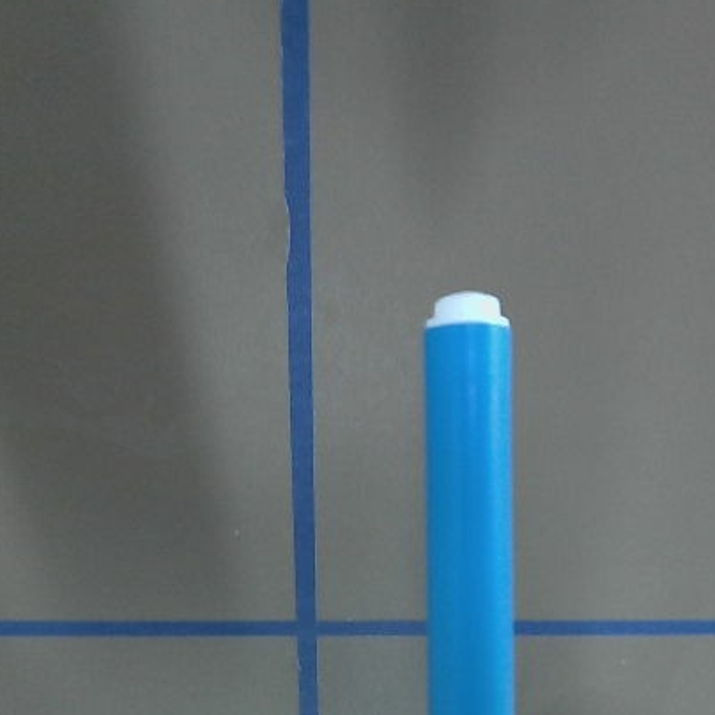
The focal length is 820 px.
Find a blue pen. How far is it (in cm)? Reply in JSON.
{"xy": [466, 330], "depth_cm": 12.2}
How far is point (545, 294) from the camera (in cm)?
33.8
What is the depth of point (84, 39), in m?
0.289
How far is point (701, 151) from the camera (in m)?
0.314
